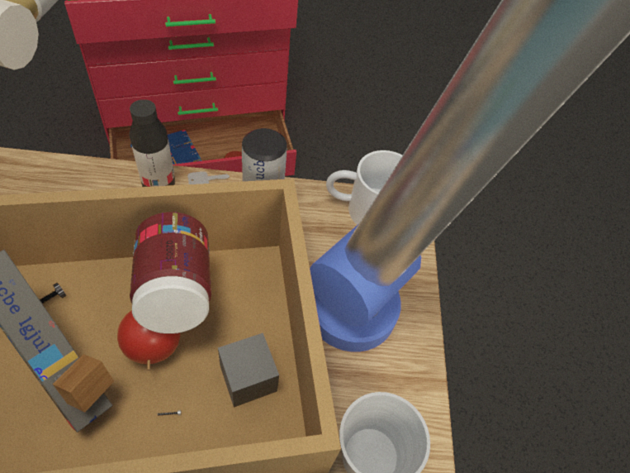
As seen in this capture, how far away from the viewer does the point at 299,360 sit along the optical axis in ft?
1.92

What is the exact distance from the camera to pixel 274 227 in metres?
0.68

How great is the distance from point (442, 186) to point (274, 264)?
0.35 metres

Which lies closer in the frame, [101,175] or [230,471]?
[230,471]

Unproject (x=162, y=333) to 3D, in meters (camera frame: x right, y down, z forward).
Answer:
(-0.159, 0.101, 0.564)

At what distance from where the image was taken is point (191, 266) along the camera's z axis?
1.747 feet

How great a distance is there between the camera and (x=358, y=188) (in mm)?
700

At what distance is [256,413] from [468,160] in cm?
36.9

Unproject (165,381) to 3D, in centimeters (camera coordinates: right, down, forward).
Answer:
(-16.4, 15.9, 59.4)

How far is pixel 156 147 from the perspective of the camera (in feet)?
2.21

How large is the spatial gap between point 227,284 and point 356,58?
6.473ft

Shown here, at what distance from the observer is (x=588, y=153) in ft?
7.28

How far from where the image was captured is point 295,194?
0.61 meters

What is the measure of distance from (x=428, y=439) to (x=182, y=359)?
0.914ft

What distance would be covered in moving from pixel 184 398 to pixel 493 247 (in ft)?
5.00

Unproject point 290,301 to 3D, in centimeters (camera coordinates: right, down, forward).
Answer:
(-2.9, 7.5, 62.9)

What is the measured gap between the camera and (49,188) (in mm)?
731

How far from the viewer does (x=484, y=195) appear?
2.03 meters

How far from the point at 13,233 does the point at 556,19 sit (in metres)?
0.58
